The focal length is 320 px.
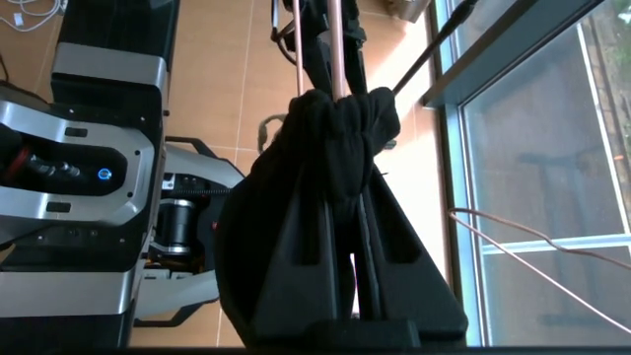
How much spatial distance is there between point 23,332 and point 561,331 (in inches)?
58.89

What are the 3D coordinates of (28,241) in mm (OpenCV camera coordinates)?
(-354, 80, 389)

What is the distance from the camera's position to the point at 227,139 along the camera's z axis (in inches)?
53.19

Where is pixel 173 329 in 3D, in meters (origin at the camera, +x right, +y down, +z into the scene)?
(-0.484, 0.529, 1.087)

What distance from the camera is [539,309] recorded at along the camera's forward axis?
1213mm

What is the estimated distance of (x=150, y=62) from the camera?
18.45 inches

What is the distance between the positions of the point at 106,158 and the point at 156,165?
0.06 metres

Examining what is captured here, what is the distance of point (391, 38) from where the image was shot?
1.67 meters

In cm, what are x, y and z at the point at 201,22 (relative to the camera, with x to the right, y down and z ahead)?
(-51.9, -71.8, 146.8)

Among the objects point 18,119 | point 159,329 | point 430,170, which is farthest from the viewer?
point 430,170

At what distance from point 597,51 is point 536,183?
0.48m

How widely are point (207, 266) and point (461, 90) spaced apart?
1330mm

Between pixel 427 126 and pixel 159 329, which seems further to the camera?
pixel 427 126

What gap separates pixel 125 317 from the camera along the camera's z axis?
0.37 m

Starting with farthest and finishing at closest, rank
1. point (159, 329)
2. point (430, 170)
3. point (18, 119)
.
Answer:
1. point (430, 170)
2. point (159, 329)
3. point (18, 119)

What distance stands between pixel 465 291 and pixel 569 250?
1.416 ft

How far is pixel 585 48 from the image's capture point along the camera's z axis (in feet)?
3.30

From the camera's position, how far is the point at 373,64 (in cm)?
161.9

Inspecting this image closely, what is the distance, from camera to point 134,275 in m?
0.40

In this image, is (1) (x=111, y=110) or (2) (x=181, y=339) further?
(2) (x=181, y=339)

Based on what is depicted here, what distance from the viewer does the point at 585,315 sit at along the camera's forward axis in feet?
3.39

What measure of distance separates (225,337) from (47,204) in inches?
35.84

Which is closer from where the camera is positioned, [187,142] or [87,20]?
[87,20]
